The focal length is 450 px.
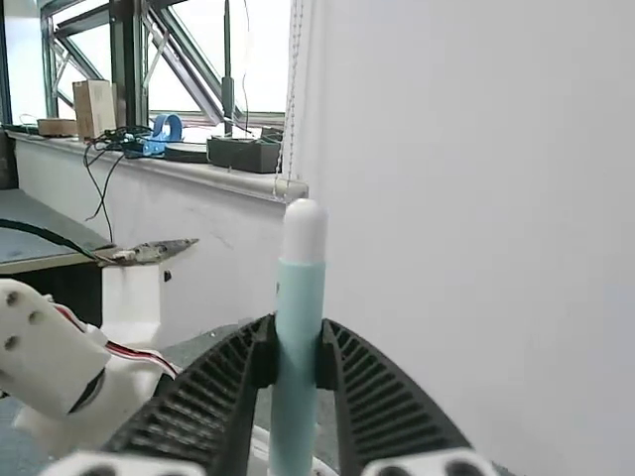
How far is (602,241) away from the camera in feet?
1.375

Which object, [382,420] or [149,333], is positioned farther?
[149,333]

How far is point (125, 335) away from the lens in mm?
214

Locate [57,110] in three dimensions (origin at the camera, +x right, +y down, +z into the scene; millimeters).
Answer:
(-1397, -661, 2315)

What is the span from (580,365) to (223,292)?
640 mm

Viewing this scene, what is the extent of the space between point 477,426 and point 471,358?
81 millimetres

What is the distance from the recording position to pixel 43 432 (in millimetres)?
186

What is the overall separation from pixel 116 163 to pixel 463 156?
1.013 metres

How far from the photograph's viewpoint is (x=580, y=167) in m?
0.426

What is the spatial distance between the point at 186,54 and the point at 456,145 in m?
1.356

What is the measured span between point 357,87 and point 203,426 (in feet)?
1.907

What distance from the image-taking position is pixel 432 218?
0.544 m

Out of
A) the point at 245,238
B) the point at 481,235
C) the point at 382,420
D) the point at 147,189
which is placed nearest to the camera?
the point at 382,420

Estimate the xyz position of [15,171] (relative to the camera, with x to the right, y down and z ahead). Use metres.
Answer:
(-1.452, -0.314, 2.081)

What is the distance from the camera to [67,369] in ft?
0.539

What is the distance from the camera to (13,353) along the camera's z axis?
14.8 centimetres

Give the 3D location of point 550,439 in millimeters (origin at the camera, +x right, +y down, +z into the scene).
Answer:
(232, 210, 468)

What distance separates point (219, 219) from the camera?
88.1 centimetres

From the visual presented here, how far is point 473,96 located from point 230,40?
0.770 meters

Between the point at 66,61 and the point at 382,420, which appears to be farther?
the point at 66,61

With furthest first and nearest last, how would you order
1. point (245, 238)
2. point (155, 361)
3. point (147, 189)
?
1. point (147, 189)
2. point (245, 238)
3. point (155, 361)

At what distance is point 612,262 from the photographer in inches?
16.31

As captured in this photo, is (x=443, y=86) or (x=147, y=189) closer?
(x=443, y=86)
